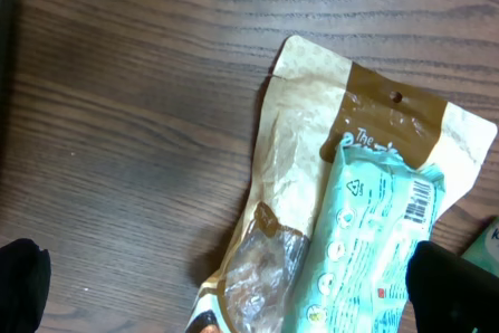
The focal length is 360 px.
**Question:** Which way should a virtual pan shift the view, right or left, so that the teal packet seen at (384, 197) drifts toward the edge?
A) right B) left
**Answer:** B

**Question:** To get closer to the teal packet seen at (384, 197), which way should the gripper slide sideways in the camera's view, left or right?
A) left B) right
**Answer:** B

